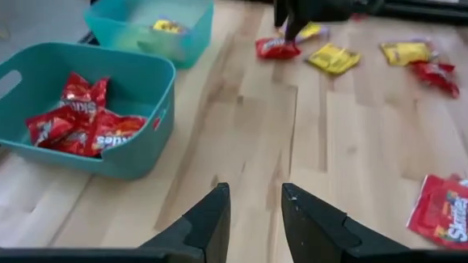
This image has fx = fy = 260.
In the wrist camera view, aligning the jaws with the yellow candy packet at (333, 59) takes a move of 159mm right and 46mm up.
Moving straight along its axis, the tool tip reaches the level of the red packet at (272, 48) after 383mm.
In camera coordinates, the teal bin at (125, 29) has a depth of 401mm.
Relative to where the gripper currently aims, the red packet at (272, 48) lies 57mm right and 62mm up.
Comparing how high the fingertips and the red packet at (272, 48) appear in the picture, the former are lower.
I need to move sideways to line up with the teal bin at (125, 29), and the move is 176mm left.
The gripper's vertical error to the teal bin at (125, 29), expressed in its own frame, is 90mm up.
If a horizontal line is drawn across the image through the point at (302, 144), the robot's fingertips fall below it.
